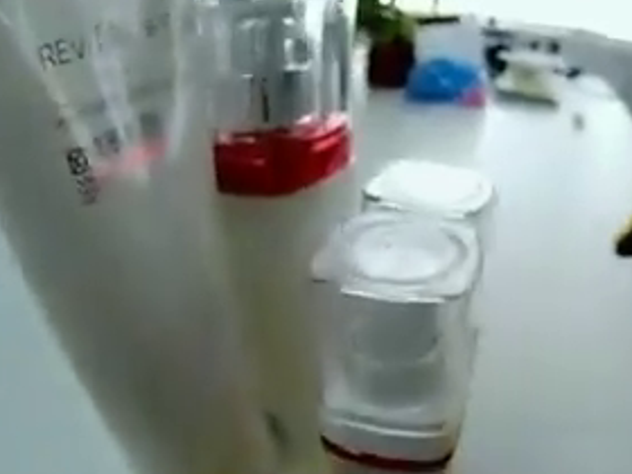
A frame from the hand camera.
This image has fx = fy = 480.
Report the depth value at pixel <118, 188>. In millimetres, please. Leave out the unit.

74

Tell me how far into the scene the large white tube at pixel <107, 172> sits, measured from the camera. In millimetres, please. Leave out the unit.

71

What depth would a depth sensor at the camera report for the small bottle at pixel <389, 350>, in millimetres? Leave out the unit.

75

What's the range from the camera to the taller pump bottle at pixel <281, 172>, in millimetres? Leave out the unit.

110

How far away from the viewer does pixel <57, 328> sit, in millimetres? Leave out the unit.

77

